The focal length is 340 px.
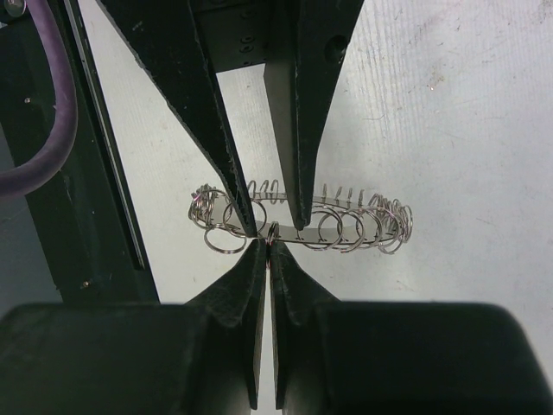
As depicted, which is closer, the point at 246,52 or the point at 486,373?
the point at 486,373

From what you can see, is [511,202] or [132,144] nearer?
[511,202]

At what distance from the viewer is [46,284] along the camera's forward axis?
472mm

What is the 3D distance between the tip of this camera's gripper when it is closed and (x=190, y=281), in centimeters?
29.6

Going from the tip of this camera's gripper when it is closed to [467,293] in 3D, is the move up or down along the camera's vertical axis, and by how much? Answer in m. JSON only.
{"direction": "down", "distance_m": 0.070}

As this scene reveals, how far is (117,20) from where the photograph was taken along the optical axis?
0.257ft

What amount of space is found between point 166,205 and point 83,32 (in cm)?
21.7

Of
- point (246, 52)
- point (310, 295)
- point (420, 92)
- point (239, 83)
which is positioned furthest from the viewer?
point (239, 83)

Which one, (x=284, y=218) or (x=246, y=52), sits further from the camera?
(x=284, y=218)

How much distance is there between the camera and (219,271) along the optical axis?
0.405 meters

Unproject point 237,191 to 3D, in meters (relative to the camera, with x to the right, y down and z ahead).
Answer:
(-0.014, -0.006, 0.131)

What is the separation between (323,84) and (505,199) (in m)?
0.290

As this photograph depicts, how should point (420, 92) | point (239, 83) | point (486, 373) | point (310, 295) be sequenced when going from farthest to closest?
point (239, 83)
point (420, 92)
point (310, 295)
point (486, 373)

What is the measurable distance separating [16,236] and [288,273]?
1.682 feet

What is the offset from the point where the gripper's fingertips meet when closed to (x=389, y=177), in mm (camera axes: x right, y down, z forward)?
(117, -47, 188)

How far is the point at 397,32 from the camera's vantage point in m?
0.309

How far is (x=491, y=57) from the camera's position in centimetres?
29.6

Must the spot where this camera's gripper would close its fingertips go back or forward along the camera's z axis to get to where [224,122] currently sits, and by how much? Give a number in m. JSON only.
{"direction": "back", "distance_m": 0.038}

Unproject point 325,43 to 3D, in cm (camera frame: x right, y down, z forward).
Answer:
(1.5, -4.8, 10.0)

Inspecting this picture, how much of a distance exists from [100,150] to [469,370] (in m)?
0.450

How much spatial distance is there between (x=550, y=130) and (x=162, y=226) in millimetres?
407

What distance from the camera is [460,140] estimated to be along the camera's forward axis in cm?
31.6

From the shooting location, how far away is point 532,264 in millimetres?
323

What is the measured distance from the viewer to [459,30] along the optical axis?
0.976 feet

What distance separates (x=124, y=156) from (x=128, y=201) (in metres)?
0.054

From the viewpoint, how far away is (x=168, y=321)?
32 millimetres

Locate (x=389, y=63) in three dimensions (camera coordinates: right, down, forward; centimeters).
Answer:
(10.7, -13.3, 31.6)
